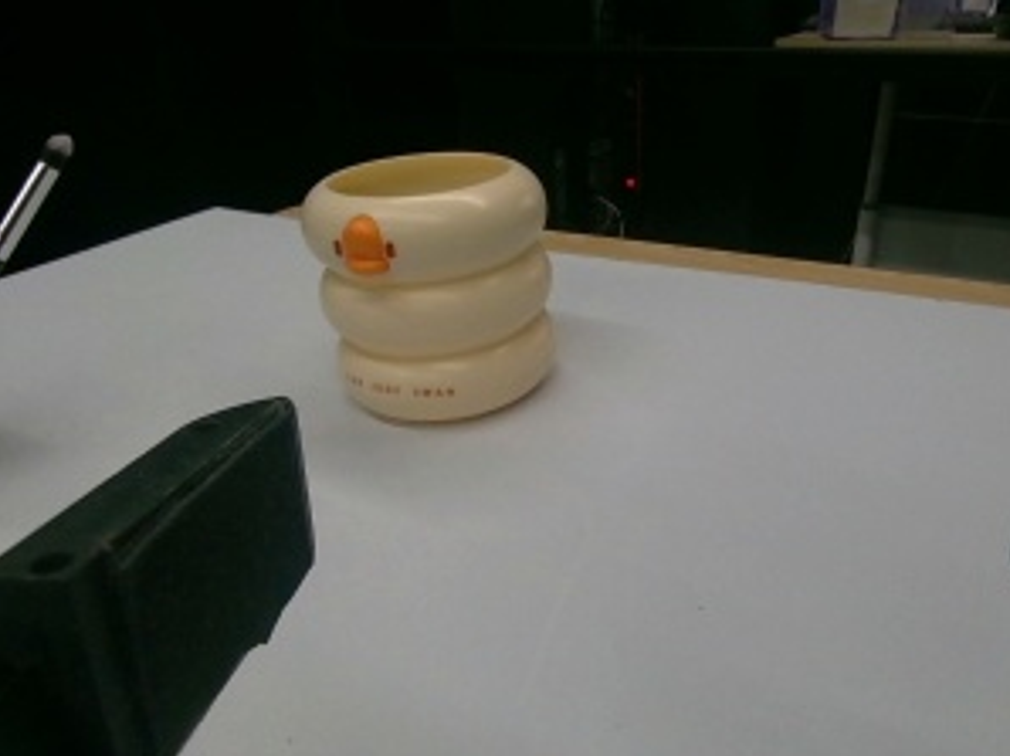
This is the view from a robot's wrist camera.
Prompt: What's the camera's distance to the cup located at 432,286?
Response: 28.9 centimetres

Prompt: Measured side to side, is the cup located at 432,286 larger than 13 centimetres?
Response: no

